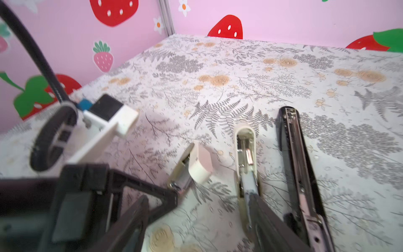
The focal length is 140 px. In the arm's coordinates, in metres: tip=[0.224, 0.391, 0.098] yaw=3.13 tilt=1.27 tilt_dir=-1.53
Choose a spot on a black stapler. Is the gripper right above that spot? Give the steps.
Black stapler: at (294, 152)
Where the gripper would land: (210, 231)
Offset right in the picture ≈ 0.108 m
Offset up in the picture ≈ 0.063 m
Picture right, in the arm's axes = (cos(yaw), sin(yaw)) = (cos(3.13), sin(3.13)) = (-1.000, 0.012)
Picture up, in the arm's axes = (-sin(yaw), cos(yaw)) = (-0.012, -1.000)
Move = offset right · picture right + offset up · picture up = 0.108 · (-1.000, 0.012) + 0.063 · (-0.012, -1.000) = (-0.109, -0.062) m
Target = tip + move = (0.224, 0.391) + (-0.109, -0.062) = (0.115, 0.329) m
Distance to move = √((-0.109)² + (-0.062)²) = 0.125 m
Lined up (within 0.02 m)? 0.125 ≥ 0.02, so no
